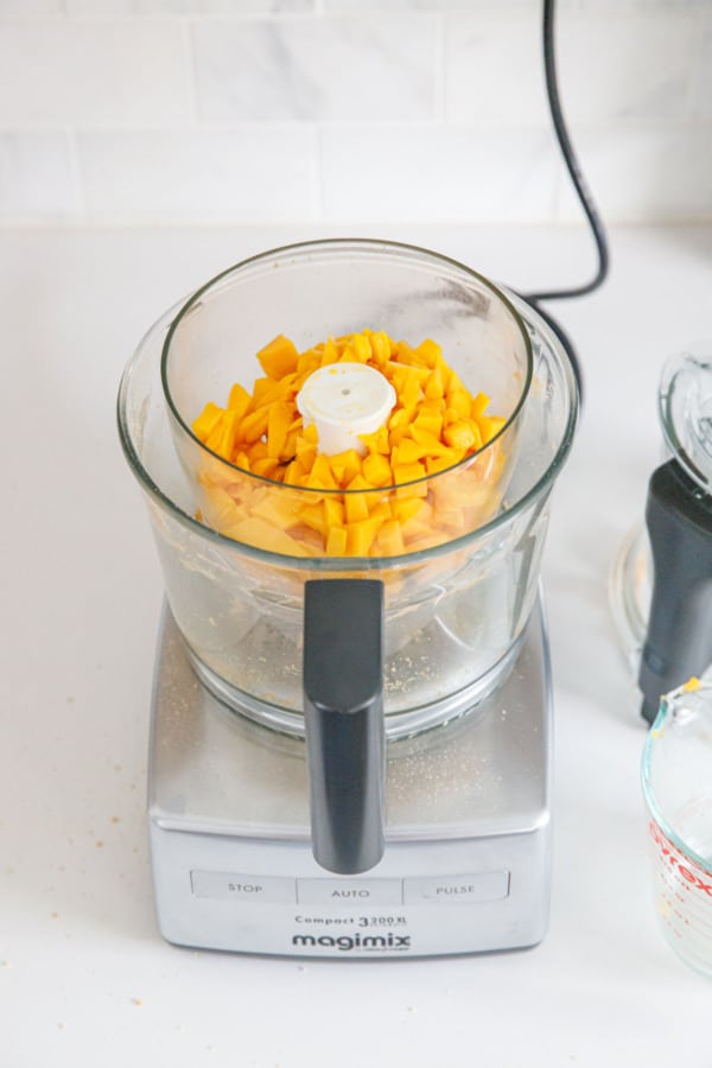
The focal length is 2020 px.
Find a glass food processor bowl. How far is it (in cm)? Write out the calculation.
Pixel: (457, 503)
Edges: (322, 243), (389, 735)
Apparent size = √((389 - 322)² + (735 - 243)²) = 497 px
True size ≈ 22.2 cm
Distance = focal length × true size / apparent size = 2020 × 22.2 / 497 = 90.2 cm
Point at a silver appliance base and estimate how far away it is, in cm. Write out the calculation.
Pixel: (430, 827)
Edges: (152, 827), (547, 827)
Apparent size = 547 - 152 = 395 px
True size ≈ 17.4 cm
Distance = focal length × true size / apparent size = 2020 × 17.4 / 395 = 89.0 cm
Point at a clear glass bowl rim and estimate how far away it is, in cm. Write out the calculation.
Pixel: (353, 563)
Edges: (121, 445), (577, 399)
Apparent size = √((577 - 121)² + (445 - 399)²) = 458 px
True size ≈ 19.1 cm
Distance = focal length × true size / apparent size = 2020 × 19.1 / 458 = 84.2 cm
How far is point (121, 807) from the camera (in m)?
0.95
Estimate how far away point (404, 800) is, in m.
0.88
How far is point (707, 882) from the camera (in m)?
0.86
